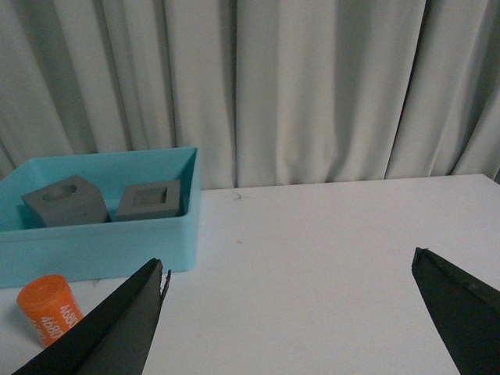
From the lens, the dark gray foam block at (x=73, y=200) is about 48.0 centimetres away.
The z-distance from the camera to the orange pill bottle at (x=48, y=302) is 31.6 centimetres.
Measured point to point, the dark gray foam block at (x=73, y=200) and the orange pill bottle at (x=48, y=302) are 20.3 centimetres apart.
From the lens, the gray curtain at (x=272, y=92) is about 54.5 centimetres away.
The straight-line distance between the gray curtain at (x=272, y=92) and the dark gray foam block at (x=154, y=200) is 27.2 centimetres.
